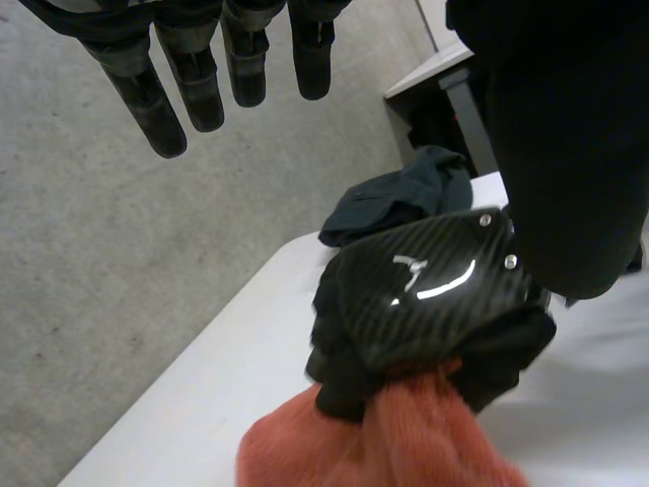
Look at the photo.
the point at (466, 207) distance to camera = 0.598 m
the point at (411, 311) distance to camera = 0.196 m
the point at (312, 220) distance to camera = 1.116 m
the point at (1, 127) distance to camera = 0.578 m
